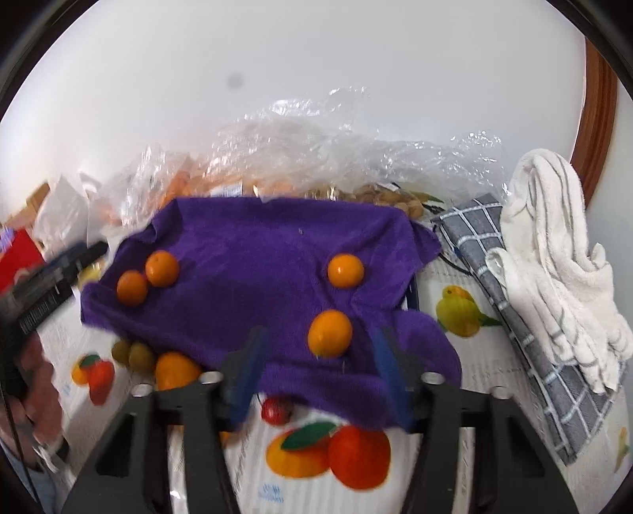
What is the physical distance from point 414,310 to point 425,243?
0.12 metres

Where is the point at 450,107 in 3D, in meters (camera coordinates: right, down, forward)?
(0.191, -0.239, 0.265)

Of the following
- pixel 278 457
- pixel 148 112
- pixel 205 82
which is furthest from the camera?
pixel 148 112

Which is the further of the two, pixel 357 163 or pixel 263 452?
pixel 357 163

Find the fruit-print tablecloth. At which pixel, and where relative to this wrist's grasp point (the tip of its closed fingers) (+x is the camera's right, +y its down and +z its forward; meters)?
(316, 475), offset (-0.005, 0.098, -0.012)

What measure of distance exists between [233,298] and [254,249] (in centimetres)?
7.1

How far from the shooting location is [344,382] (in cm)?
13.3

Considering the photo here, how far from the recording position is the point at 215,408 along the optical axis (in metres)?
0.06

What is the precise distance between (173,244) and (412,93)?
39.4 centimetres

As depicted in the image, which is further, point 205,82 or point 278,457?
point 205,82

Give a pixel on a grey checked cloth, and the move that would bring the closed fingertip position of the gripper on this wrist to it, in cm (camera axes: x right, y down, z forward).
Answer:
(514,316), offset (17.4, 0.7, 3.9)

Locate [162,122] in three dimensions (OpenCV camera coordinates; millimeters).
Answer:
(-295, -270, 319)

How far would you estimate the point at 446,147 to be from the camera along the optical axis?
21.6 centimetres

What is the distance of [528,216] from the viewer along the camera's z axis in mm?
217

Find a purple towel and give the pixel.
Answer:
[257, 257]

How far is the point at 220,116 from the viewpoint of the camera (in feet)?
1.03

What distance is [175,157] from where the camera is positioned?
1.066 ft

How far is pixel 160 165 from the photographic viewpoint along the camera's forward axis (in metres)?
0.31

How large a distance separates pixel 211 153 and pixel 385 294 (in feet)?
1.03

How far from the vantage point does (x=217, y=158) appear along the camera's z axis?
303mm
